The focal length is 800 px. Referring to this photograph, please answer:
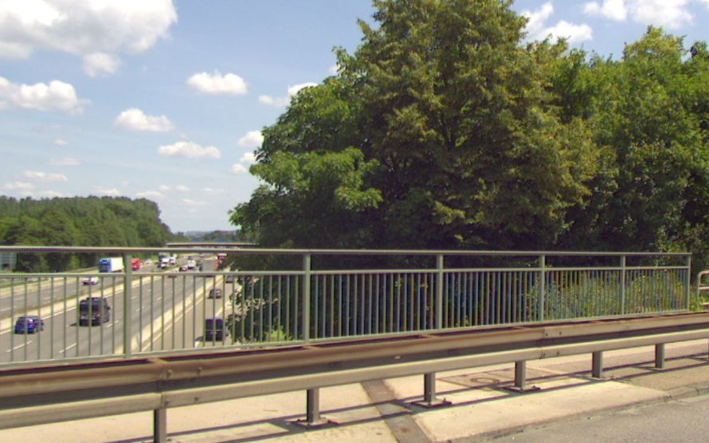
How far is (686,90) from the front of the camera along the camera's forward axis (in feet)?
73.8

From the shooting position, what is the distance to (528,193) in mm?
17125

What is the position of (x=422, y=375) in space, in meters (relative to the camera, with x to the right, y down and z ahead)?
(0.58, 1.28, 6.79)

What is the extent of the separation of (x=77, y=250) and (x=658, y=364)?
7015 mm

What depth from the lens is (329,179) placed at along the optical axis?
1625 centimetres

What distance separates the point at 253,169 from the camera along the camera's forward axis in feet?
58.0

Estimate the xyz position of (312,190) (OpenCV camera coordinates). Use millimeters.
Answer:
(-891, -629, 17046)

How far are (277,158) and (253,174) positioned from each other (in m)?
0.65

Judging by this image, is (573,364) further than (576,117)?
No

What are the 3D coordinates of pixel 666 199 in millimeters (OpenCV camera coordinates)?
(8138, -541, 20517)

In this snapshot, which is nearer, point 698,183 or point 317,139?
point 317,139

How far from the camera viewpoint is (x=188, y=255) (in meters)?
9.38

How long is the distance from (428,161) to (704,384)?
31.6 feet

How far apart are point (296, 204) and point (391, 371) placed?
11282mm

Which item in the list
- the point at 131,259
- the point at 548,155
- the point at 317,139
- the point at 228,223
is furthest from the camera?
the point at 317,139

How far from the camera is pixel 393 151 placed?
1700cm

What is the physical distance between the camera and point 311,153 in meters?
17.6

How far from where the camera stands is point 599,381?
8723 millimetres

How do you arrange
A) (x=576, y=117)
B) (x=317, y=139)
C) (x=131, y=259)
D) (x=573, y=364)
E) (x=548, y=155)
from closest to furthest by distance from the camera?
(x=131, y=259), (x=573, y=364), (x=548, y=155), (x=317, y=139), (x=576, y=117)

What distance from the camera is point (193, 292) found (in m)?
9.35

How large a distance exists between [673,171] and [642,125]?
4.74 ft

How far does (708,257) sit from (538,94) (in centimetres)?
691
